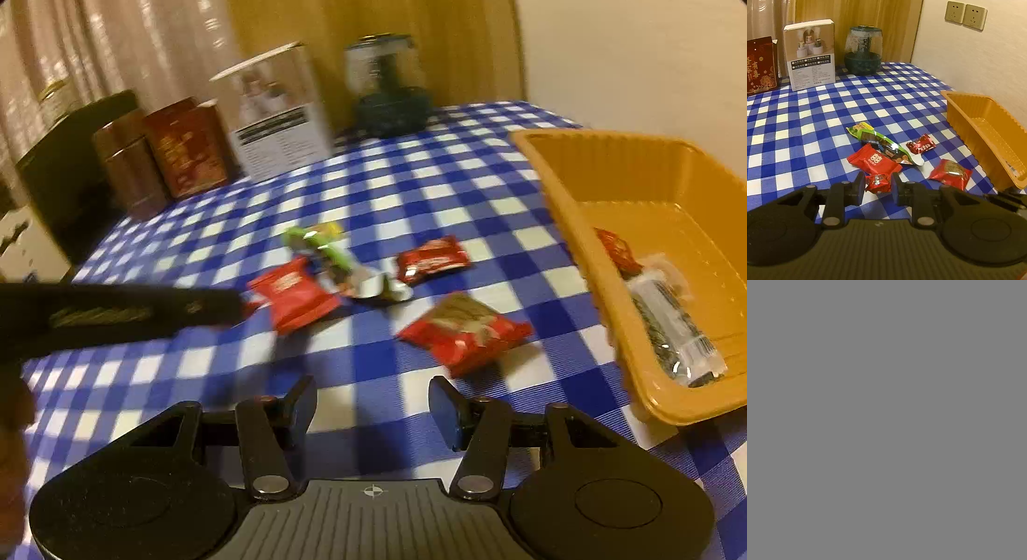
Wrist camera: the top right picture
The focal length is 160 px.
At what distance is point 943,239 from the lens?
5.0cm

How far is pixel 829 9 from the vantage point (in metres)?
0.370

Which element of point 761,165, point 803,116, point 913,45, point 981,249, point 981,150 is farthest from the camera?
point 913,45

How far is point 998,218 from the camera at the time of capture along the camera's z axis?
5.3 cm

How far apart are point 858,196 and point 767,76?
0.449m

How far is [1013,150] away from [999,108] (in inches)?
4.94

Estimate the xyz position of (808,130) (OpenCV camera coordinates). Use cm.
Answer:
(-15.1, -1.8, 28.4)

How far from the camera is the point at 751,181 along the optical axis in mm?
176

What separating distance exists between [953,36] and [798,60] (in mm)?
525

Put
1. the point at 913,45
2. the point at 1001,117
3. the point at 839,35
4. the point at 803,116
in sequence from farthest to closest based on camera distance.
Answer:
the point at 913,45 → the point at 839,35 → the point at 1001,117 → the point at 803,116

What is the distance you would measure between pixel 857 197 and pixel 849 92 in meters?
0.361

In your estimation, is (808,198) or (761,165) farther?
(761,165)

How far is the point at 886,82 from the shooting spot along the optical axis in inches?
18.97

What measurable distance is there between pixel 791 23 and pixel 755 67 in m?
0.189

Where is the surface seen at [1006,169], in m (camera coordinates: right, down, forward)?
(0.183, 0.046, 0.192)

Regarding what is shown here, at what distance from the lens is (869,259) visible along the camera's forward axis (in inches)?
1.63

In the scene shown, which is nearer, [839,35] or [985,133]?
[985,133]

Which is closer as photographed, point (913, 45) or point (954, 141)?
point (954, 141)

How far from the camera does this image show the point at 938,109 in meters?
0.413

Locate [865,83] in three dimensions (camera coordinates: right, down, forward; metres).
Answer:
(-0.064, -0.168, 0.457)

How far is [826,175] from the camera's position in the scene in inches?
8.76

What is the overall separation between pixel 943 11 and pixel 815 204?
0.699 m

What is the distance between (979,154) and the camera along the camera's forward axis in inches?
10.64
